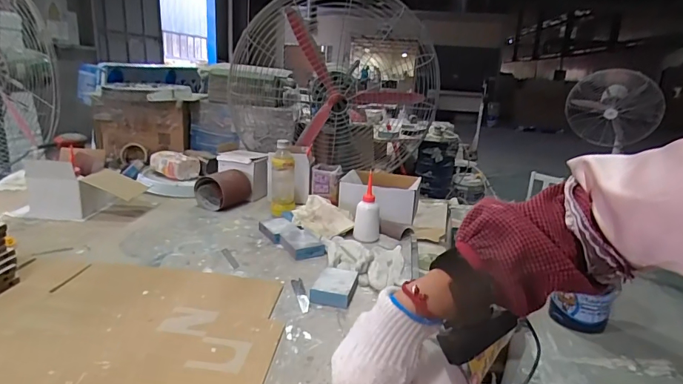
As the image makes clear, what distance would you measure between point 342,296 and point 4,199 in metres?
1.07

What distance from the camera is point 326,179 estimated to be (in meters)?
1.26

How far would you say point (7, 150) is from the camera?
150.9 cm

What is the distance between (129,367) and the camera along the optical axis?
0.56m

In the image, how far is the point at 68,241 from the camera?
3.038 ft

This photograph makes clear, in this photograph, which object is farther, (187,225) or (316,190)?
(316,190)

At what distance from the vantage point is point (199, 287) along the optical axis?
760mm

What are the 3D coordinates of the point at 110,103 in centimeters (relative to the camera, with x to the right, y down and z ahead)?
(-77.9, -29.9, 144.7)

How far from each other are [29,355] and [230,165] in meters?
0.78

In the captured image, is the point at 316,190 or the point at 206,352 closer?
the point at 206,352

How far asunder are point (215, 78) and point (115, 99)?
13.21 inches

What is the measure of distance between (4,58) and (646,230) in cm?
165.3

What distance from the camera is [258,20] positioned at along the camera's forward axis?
1411 millimetres

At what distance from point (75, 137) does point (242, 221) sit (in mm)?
698

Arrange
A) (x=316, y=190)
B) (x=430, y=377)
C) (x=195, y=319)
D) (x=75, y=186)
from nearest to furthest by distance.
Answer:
(x=430, y=377) < (x=195, y=319) < (x=75, y=186) < (x=316, y=190)

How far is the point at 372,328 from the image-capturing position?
354mm

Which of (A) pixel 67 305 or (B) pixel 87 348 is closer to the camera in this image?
(B) pixel 87 348

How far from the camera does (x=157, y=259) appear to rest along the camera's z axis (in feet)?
2.90

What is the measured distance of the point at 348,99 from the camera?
1440 mm

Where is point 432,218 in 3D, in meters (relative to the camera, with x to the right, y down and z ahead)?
(0.416, 0.120, 1.964)

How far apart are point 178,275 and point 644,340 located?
2338 mm

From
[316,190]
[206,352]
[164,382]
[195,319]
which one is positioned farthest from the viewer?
[316,190]

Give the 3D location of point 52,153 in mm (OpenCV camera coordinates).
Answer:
(-868, -117, 1289)
